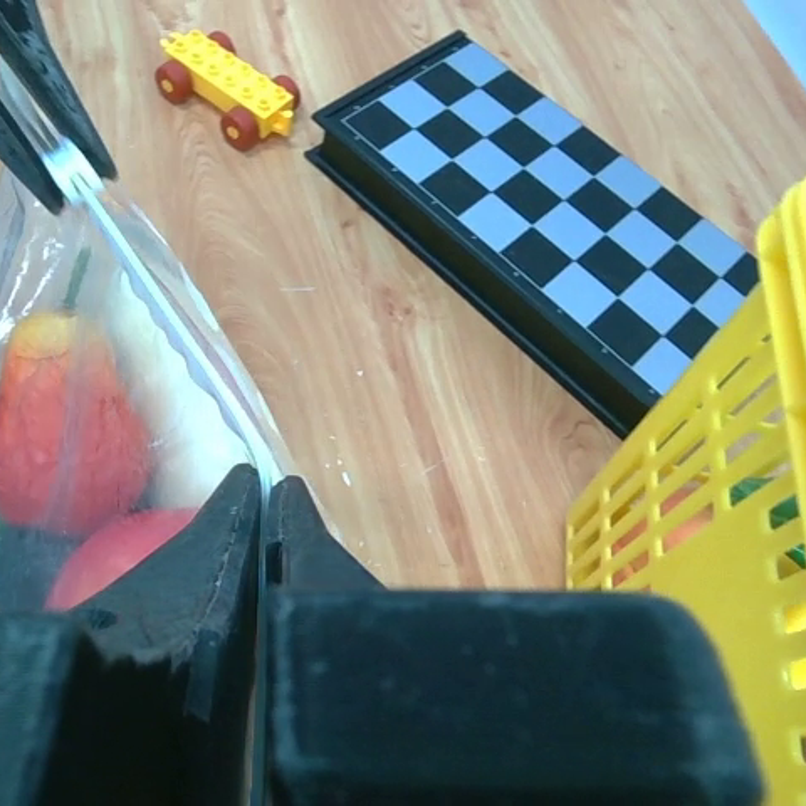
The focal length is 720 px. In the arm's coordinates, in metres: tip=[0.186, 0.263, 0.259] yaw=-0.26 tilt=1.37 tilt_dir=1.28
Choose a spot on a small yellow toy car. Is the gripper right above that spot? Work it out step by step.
Small yellow toy car: pixel (232, 84)
Going straight down, the gripper lands at: (217, 662)
Offset right in the picture ~ -0.010 m, ignoring height (the point only appears right of the landing spot because of the viewpoint)
Offset up in the picture ~ 0.379 m
Picture right, in the arm's axes = (cos(yaw), sin(yaw)) = (cos(-0.26), sin(-0.26)) = (0.966, -0.257)
Picture up, in the arm's axes = (-sin(yaw), cos(yaw)) = (0.257, 0.966)
Move = offset right * picture right + offset up * picture up = -0.010 * (0.966, -0.257) + 0.379 * (0.257, 0.966) = (0.088, 0.369) m
New position = tip + move = (0.186, 0.263) + (0.088, 0.369) = (0.274, 0.632) m
Distance to move = sqrt(0.088**2 + 0.369**2) = 0.379 m
Lined up (within 0.02 m)? 0.379 >= 0.02, so no
